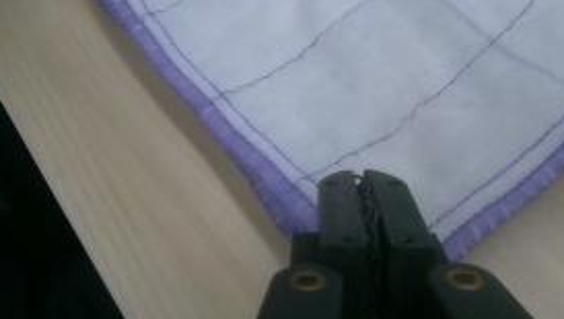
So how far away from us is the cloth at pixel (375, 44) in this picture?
I'd estimate 0.163 metres.

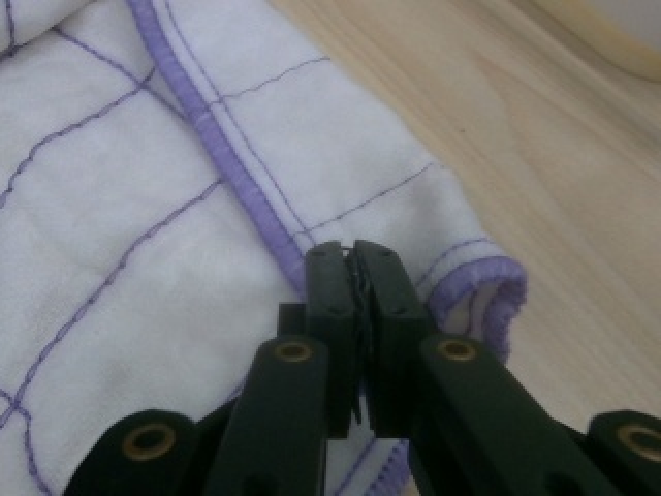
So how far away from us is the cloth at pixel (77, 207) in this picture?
I'd estimate 0.128 metres.

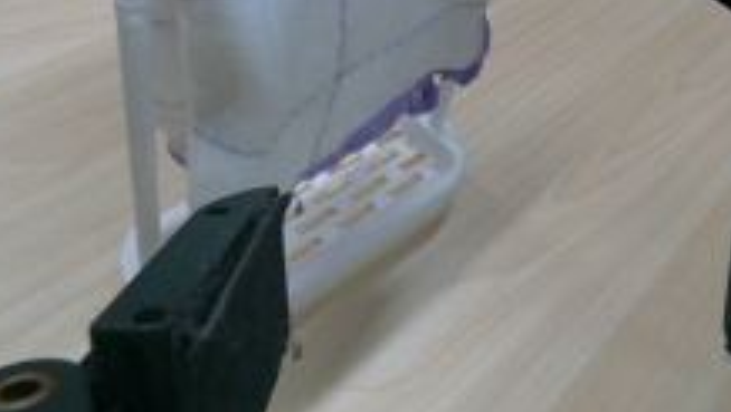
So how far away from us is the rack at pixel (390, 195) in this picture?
I'd estimate 0.346 metres.

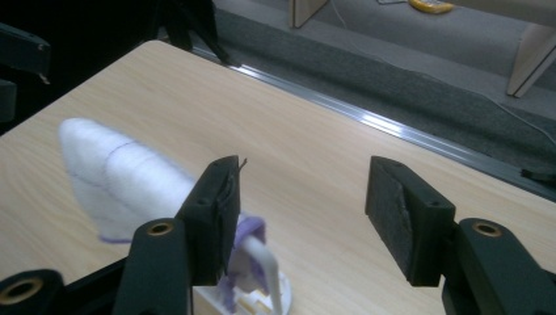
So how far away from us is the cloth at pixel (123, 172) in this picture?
I'd estimate 0.153 metres.

